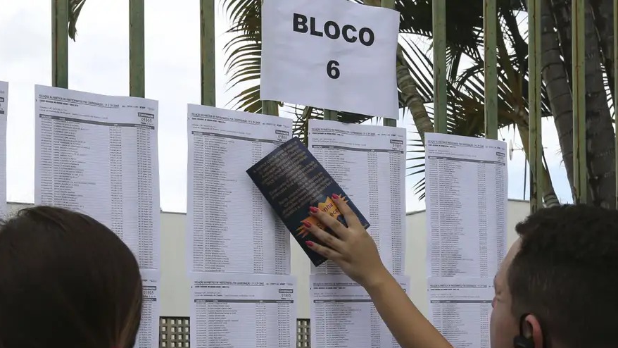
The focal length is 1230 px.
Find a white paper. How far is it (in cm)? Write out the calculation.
Position in the image: (101, 162)
Edges: (48, 86), (157, 267)
Apparent size = sqrt((157 - 48)^2 + (267 - 86)^2) = 211 px
Real size: about 32.3 cm
Depth = focal length * real size / apparent size = 1230 * 32.3 / 211 = 188.3 cm
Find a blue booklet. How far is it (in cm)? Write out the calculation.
Position in the image: (300, 191)
Edges: (272, 151), (326, 259)
Apparent size = sqrt((326 - 272)^2 + (259 - 151)^2) = 121 px
Real size: about 19.8 cm
Depth = focal length * real size / apparent size = 1230 * 19.8 / 121 = 201.3 cm
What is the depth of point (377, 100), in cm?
217.9
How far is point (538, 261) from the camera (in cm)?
175.3
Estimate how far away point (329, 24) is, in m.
2.130
